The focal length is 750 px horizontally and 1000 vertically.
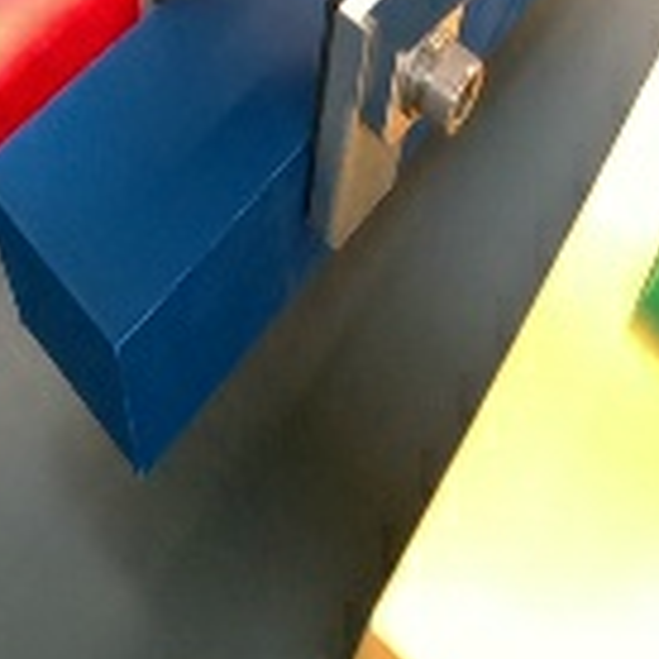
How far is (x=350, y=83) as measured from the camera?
13.0cm

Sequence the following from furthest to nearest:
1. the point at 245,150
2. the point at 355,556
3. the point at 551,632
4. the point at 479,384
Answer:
the point at 479,384 → the point at 355,556 → the point at 245,150 → the point at 551,632

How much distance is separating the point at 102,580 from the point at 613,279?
10.9cm

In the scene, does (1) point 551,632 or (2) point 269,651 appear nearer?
(1) point 551,632

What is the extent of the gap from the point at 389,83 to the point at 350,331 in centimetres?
7.0

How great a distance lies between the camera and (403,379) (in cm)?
18.5

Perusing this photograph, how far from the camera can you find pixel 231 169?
0.142m

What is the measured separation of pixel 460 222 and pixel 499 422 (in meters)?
0.090

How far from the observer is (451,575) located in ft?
0.366

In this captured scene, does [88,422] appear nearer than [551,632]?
No

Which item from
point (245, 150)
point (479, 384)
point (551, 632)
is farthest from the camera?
point (479, 384)

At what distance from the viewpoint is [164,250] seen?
5.24 inches

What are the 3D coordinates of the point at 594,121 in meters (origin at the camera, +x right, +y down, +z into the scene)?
(0.075, -0.045, 0.226)

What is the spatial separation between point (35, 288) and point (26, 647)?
0.056 m

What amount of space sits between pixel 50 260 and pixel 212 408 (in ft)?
0.184

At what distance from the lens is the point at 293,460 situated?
0.173 meters

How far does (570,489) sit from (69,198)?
0.093m

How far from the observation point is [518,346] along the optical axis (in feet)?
0.421

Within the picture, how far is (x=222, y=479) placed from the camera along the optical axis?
169 millimetres

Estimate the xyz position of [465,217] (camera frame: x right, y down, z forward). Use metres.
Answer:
(0.036, -0.023, 0.207)

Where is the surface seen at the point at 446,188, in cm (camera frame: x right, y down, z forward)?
(3.1, -2.9, 21.0)

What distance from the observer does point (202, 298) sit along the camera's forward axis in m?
0.140
